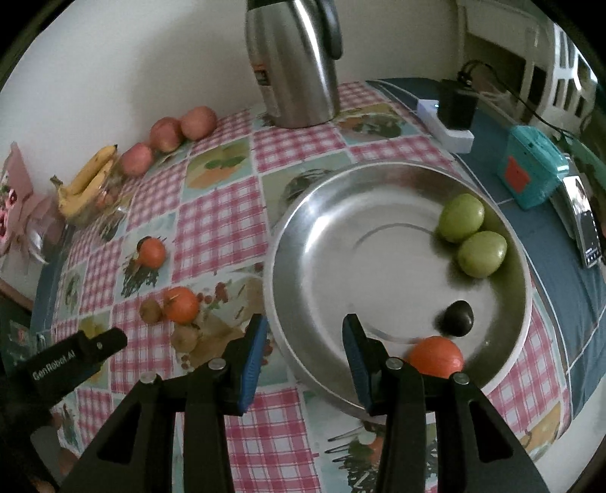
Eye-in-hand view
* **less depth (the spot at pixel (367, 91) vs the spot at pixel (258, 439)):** The spot at pixel (258, 439)
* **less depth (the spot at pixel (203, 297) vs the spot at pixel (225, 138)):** The spot at pixel (203, 297)
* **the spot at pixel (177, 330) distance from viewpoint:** 19 centimetres
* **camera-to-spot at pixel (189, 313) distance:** 19 centimetres
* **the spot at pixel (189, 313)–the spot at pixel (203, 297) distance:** 3 centimetres
